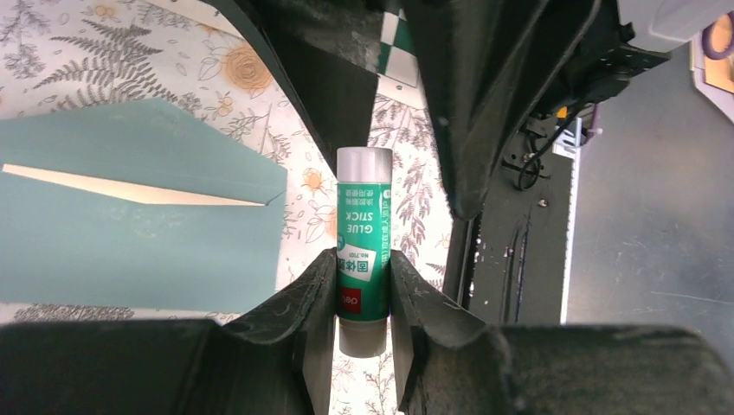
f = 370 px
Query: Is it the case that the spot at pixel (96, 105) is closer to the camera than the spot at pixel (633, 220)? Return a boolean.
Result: True
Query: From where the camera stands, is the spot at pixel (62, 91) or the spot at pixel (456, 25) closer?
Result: The spot at pixel (456, 25)
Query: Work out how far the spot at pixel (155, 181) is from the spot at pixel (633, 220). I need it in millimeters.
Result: 546 mm
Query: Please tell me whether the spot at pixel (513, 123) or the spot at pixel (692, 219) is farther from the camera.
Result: The spot at pixel (692, 219)
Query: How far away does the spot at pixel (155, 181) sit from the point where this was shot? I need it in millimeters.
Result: 304 mm
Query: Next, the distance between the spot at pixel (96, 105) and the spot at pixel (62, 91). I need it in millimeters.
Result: 25 mm
